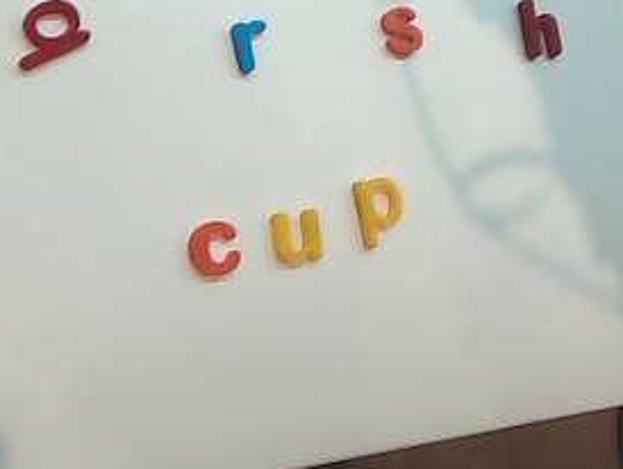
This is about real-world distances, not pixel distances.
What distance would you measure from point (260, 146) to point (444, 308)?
12.0 centimetres

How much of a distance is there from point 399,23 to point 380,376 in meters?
0.171

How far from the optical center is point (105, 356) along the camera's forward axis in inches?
17.07

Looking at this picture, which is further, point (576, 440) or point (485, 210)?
point (576, 440)

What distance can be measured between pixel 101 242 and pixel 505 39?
239mm

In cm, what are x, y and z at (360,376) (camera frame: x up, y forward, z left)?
(-6.5, 48.1, -2.2)

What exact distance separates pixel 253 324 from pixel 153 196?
0.234ft

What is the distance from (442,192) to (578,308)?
0.320 feet

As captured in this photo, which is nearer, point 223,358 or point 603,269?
point 223,358

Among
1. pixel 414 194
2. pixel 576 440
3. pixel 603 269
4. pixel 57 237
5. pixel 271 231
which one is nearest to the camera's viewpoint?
pixel 57 237

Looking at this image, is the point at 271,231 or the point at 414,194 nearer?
the point at 271,231

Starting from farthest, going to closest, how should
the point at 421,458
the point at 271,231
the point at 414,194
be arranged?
the point at 421,458 > the point at 414,194 > the point at 271,231

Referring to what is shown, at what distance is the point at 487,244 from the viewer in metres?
0.517

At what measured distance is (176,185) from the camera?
45.2 centimetres

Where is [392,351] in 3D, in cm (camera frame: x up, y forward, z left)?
(-5.4, 48.9, -3.8)

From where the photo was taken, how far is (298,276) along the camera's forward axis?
0.473m

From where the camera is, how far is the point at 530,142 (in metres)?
0.534

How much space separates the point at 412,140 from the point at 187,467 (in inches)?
7.27

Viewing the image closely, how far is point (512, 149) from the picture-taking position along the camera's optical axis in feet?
1.736

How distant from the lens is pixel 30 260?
42.4cm

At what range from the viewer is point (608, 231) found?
550 millimetres

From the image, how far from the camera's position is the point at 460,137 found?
0.517 meters

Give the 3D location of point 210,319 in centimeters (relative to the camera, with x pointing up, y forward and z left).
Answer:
(-3.6, 45.3, 4.4)
